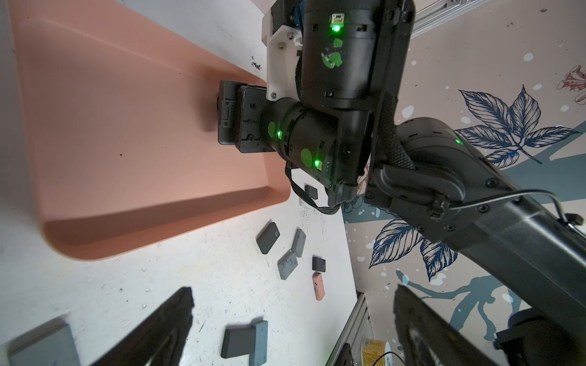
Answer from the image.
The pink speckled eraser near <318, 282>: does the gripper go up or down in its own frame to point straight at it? Down.
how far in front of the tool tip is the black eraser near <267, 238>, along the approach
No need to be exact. 19 centimeters.
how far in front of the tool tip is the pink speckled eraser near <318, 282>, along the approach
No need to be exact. 23 centimeters.
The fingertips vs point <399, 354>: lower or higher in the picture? Higher.
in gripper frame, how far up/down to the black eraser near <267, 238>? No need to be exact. 13 centimeters down.
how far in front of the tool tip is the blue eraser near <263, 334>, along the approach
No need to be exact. 10 centimeters.
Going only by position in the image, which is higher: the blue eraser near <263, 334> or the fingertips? The fingertips.
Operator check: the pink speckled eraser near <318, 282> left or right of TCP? Right.
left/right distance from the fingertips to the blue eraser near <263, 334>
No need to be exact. 4 centimeters left.
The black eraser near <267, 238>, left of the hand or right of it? Left.
